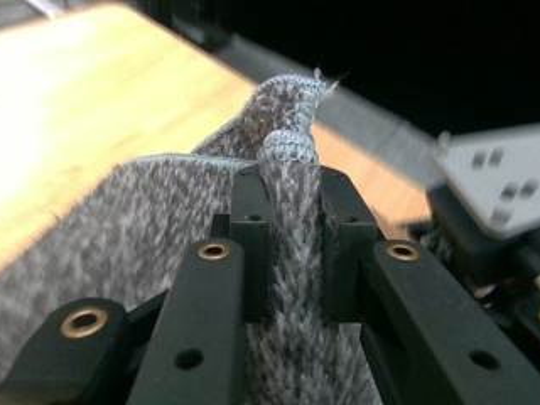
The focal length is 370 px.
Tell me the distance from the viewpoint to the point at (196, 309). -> Depth: 61 millimetres.
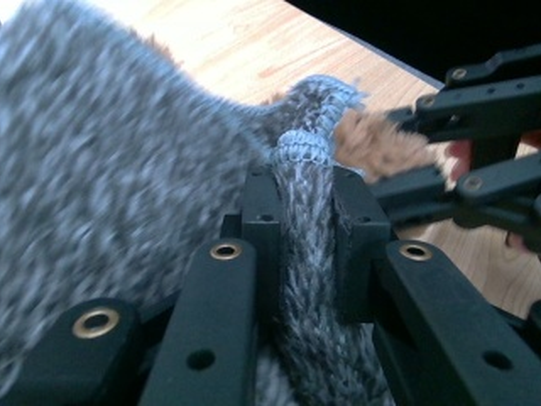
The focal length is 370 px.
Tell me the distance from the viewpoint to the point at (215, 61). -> Depth: 305 millimetres.
